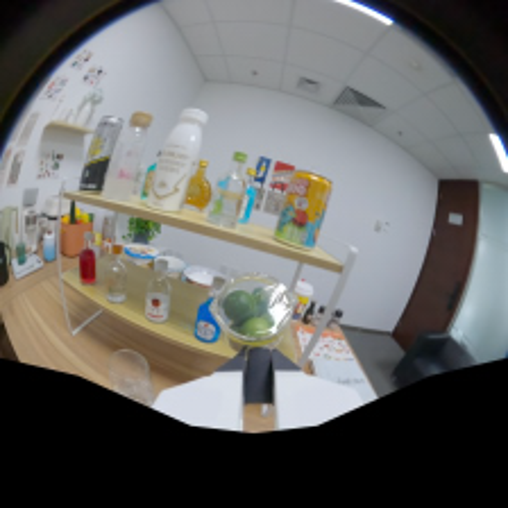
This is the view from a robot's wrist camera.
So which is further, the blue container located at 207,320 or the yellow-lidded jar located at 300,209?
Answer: the blue container
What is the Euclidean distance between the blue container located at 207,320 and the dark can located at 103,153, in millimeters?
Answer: 325 mm
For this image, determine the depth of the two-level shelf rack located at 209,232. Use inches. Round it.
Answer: 8 in
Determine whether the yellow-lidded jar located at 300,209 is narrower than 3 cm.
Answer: no
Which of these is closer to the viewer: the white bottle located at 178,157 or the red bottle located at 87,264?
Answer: the white bottle
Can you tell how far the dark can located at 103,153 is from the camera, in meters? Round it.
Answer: 0.22 m
